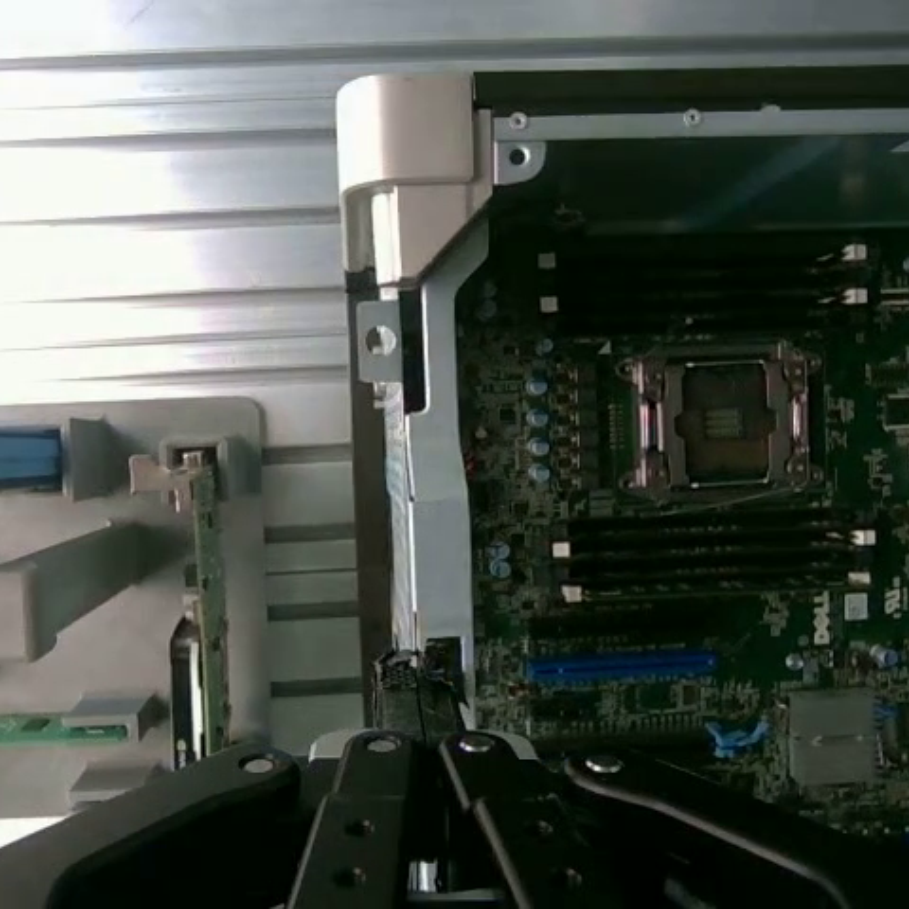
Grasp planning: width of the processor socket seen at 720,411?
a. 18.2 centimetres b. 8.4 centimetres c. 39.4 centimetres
b
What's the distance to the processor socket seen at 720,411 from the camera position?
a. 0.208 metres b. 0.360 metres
b
